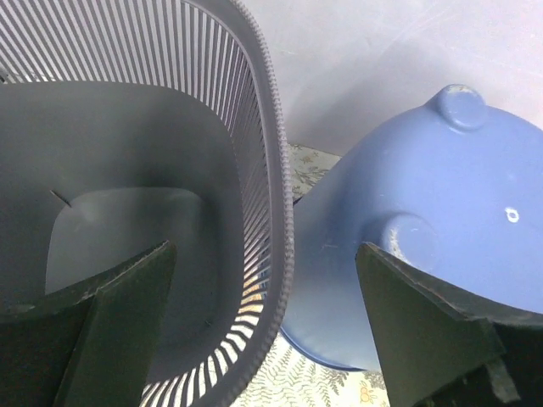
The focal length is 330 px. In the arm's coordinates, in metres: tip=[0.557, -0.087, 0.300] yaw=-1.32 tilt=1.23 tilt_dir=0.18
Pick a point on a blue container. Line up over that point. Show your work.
Blue container: at (442, 184)
Where the gripper would land: (265, 249)
Error right in the picture ~ 0.110 m
Error up in the picture ~ 0.047 m
Picture right, in the arm's axes = (cos(yaw), sin(yaw)) = (cos(-1.32), sin(-1.32)) = (0.248, -0.969)
Picture up, in the arm's axes = (-sin(yaw), cos(yaw)) = (0.969, 0.248)
Move = error right * picture right + error up * picture up = 0.110 * (0.248, -0.969) + 0.047 * (0.969, 0.248) = (0.073, -0.095) m
New position = tip + move = (0.557, -0.087) + (0.073, -0.095) = (0.630, -0.182) m
Distance to move = sqrt(0.073**2 + (-0.095)**2) = 0.120 m
Lined up before the move (within 0.02 m)? 0.120 >= 0.02, so no
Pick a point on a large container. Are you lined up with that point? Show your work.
Large container: at (142, 136)
Where the gripper would land: (265, 249)
Error right in the picture ~ -0.096 m
Error up in the picture ~ 0.145 m
Picture right, in the arm's axes = (cos(yaw), sin(yaw)) = (cos(-1.32), sin(-1.32)) = (0.248, -0.969)
Picture up, in the arm's axes = (-sin(yaw), cos(yaw)) = (0.969, 0.248)
Move = error right * picture right + error up * picture up = -0.096 * (0.248, -0.969) + 0.145 * (0.969, 0.248) = (0.117, 0.129) m
New position = tip + move = (0.557, -0.087) + (0.117, 0.129) = (0.674, 0.042) m
Distance to move = sqrt(0.117**2 + 0.129**2) = 0.174 m
Lined up (within 0.02 m)? 0.174 >= 0.02, so no
